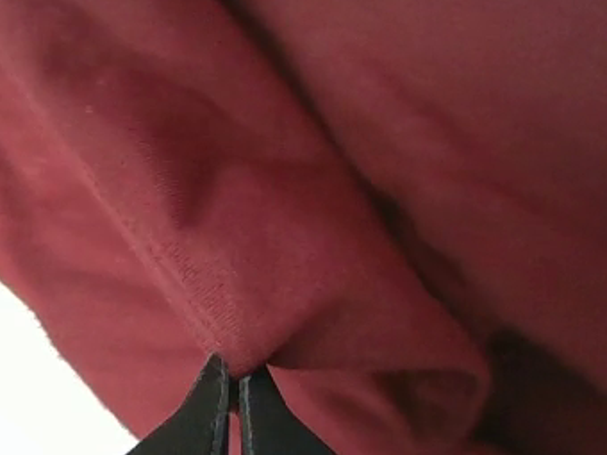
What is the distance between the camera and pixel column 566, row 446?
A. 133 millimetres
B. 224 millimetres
A.
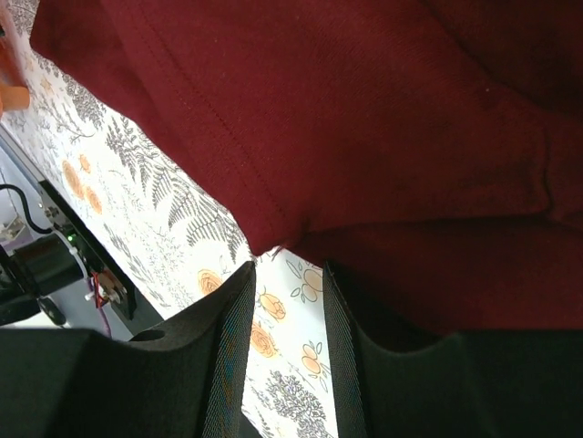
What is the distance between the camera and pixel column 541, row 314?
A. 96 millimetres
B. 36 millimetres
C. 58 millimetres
A.
